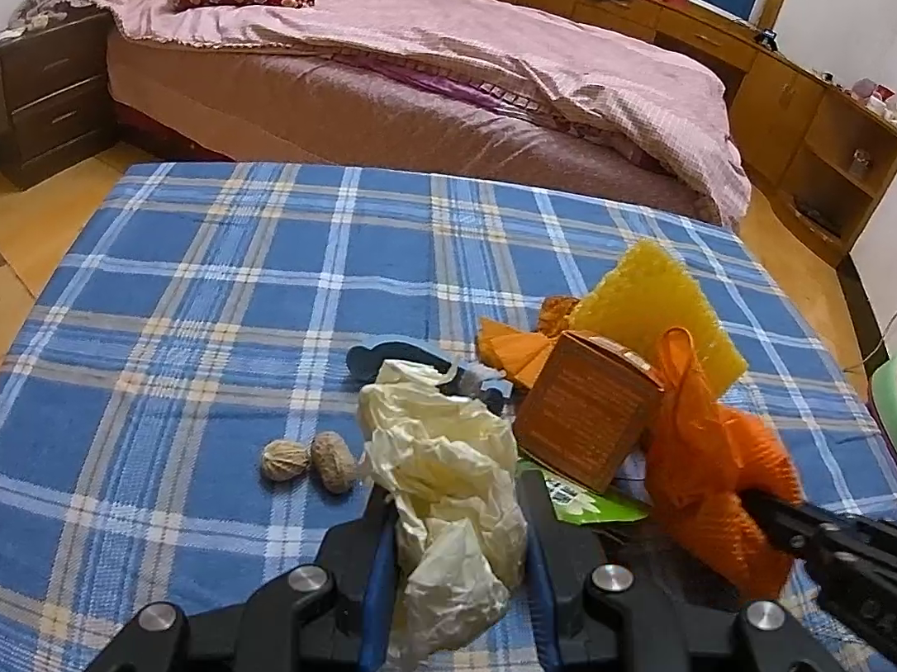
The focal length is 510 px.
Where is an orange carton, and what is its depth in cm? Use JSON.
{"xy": [585, 414], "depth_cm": 18.4}
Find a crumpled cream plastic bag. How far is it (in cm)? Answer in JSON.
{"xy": [448, 467], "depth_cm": 9.7}
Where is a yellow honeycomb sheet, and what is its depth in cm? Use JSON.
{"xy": [671, 310], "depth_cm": 21.5}
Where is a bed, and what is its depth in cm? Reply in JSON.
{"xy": [433, 54], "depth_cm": 88.2}
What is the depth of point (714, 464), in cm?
16.8
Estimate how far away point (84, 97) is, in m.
1.152
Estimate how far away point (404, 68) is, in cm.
91.2
